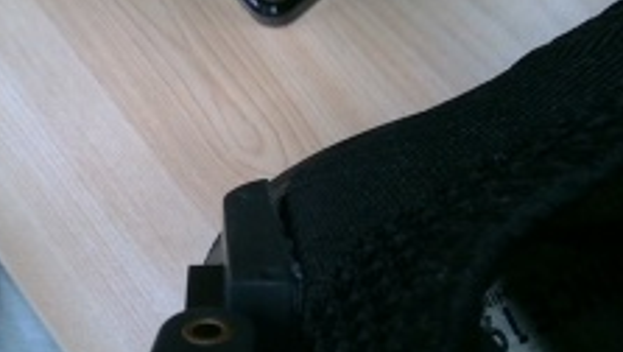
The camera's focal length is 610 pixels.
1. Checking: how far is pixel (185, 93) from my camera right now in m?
roughly 0.248 m
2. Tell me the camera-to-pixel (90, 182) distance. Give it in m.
roughly 0.247 m
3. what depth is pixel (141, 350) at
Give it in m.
roughly 0.238 m
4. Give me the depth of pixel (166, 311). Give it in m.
roughly 0.239 m
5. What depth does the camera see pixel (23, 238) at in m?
roughly 0.246 m
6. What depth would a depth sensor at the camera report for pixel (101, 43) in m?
roughly 0.253 m
